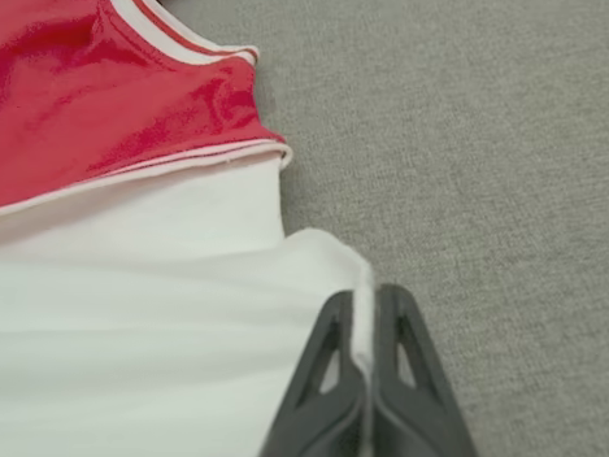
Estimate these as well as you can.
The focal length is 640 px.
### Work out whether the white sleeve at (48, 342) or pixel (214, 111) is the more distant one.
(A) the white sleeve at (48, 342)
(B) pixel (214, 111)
B

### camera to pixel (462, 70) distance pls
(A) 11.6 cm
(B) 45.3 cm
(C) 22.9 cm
C

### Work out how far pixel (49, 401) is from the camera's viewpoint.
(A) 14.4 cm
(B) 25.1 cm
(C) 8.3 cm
A

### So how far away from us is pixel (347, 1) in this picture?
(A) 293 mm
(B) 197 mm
A

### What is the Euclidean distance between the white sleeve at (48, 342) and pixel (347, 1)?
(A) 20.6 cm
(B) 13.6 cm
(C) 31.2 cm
A

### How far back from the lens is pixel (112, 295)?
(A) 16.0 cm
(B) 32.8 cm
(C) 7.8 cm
A

